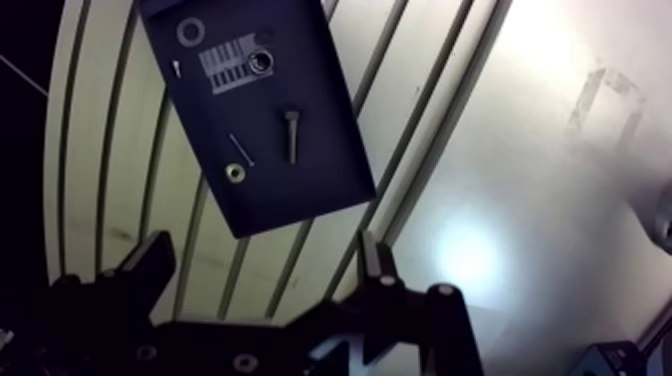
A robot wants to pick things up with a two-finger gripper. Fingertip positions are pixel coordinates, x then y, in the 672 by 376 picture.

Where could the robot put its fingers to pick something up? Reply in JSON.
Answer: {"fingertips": [[274, 136], [313, 137]]}

